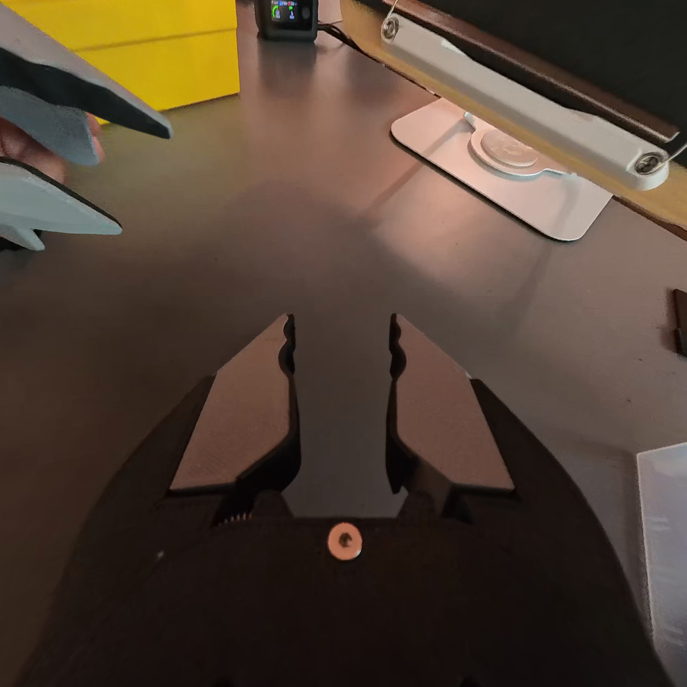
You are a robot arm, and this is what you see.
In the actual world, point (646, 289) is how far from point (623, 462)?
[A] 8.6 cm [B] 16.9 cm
[B] 16.9 cm
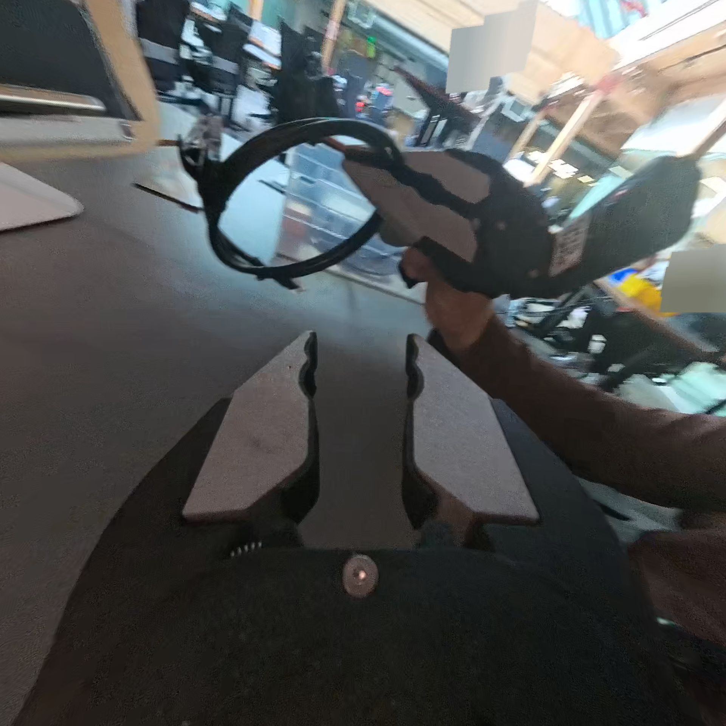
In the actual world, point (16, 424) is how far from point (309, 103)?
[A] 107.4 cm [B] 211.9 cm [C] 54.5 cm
[B] 211.9 cm
